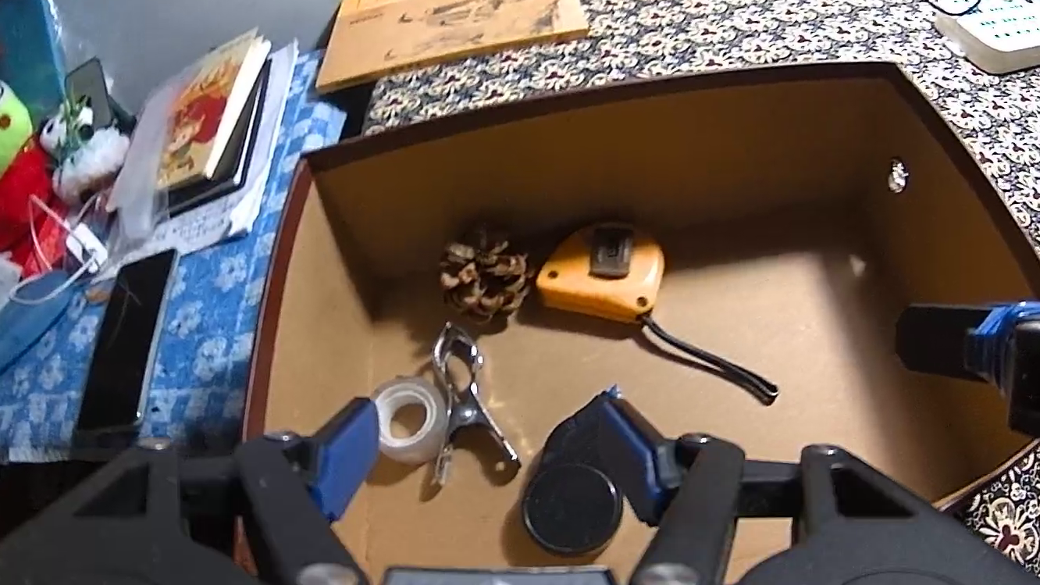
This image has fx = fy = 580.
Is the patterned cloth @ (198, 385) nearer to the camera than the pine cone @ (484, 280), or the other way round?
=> pine cone
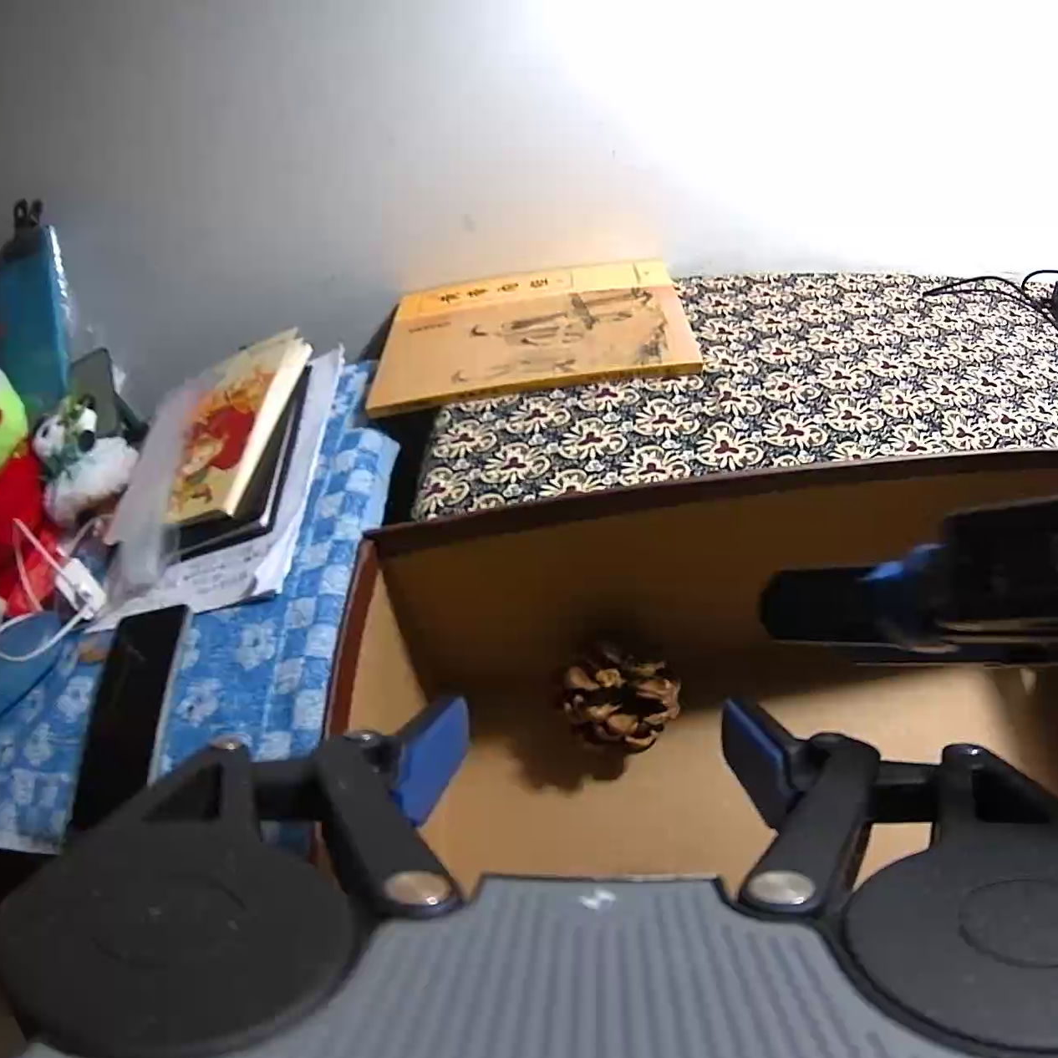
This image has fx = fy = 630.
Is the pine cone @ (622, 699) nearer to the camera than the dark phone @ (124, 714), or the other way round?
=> pine cone
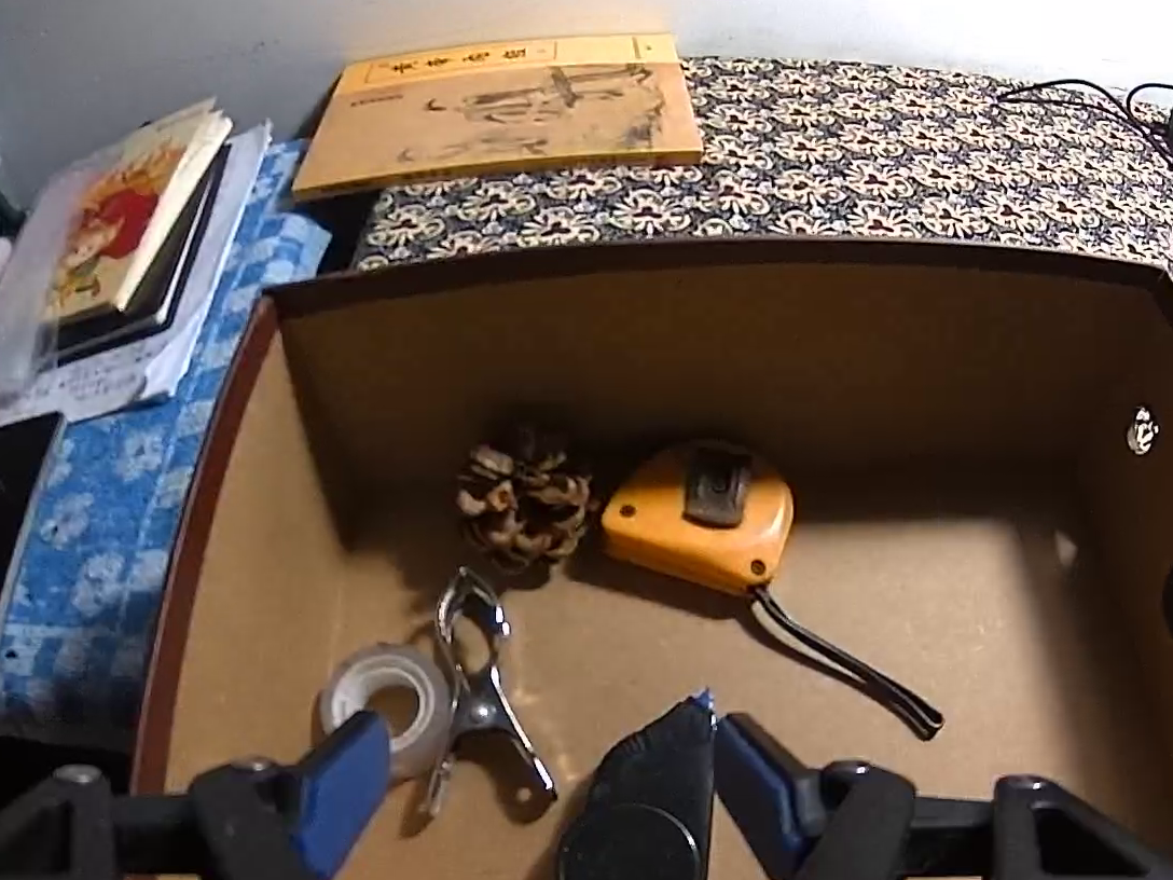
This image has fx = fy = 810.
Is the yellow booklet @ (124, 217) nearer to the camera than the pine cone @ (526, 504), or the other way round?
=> pine cone
